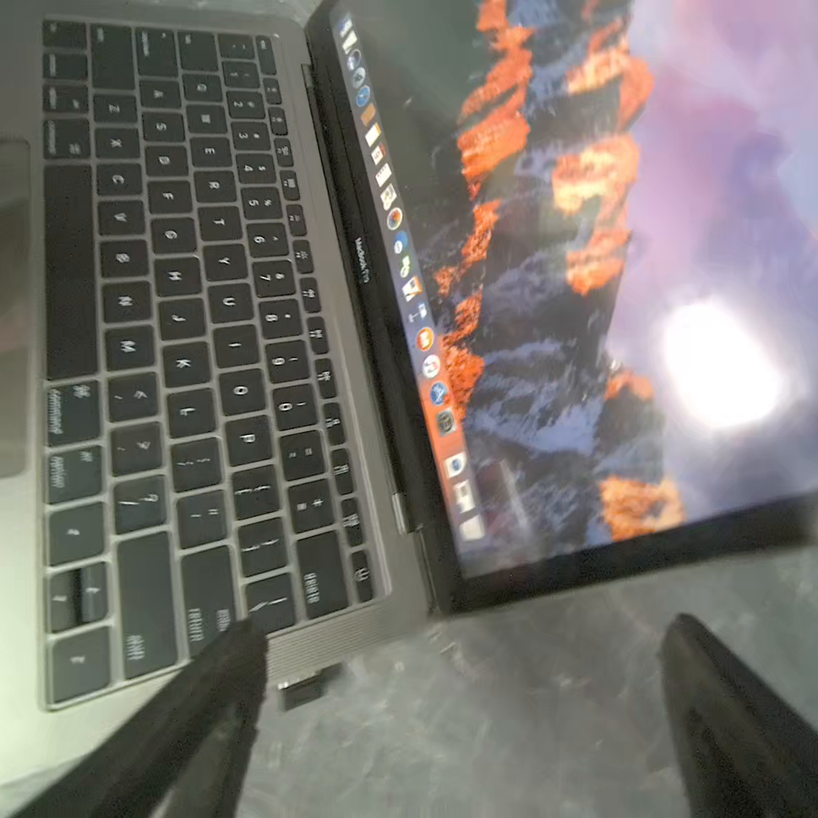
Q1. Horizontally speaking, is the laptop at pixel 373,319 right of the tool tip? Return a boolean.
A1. false

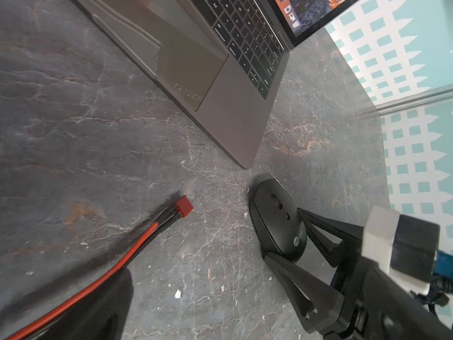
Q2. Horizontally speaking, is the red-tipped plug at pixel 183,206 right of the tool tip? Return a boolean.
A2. false

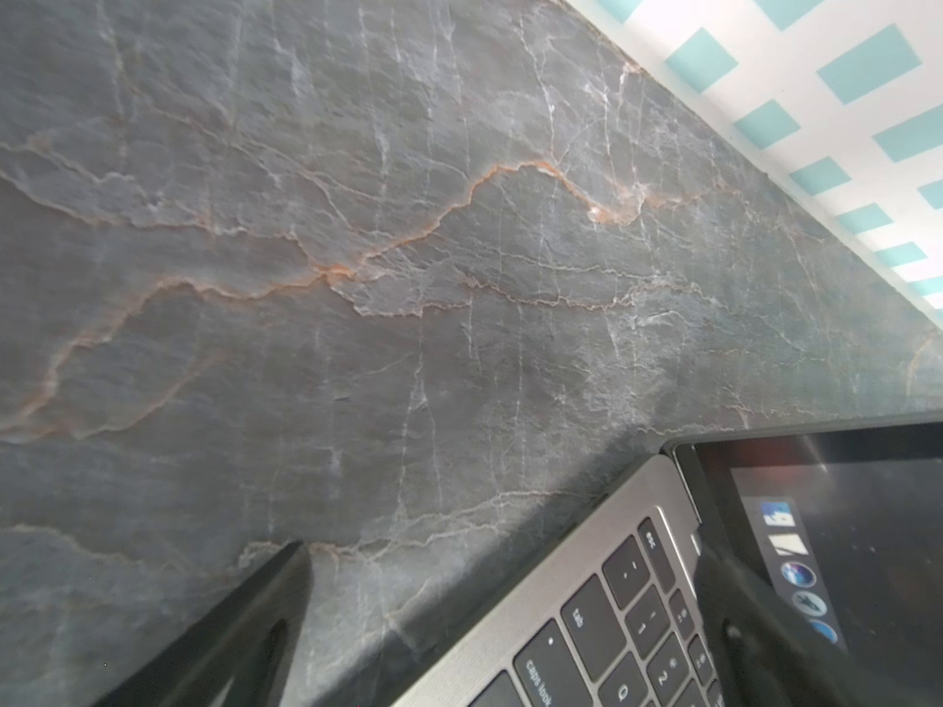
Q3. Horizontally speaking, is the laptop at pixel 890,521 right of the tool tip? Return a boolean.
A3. true

